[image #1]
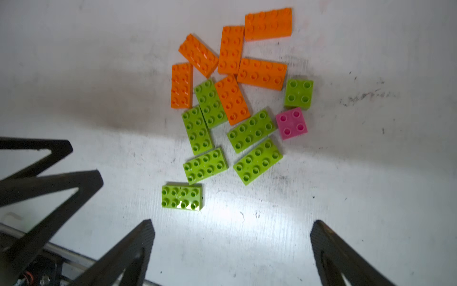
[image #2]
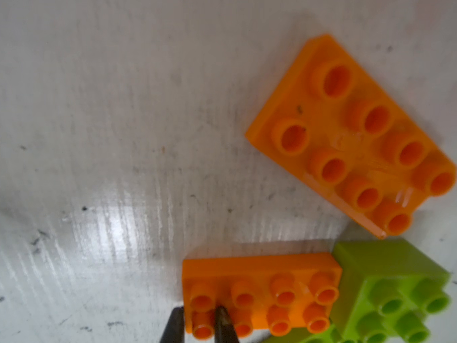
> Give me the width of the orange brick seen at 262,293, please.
Somewhere near 1.2 inches.
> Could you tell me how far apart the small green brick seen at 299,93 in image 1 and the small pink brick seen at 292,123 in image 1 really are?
It comes to 1.5 inches.
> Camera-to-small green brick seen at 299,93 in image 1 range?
It's about 8.2 inches away.
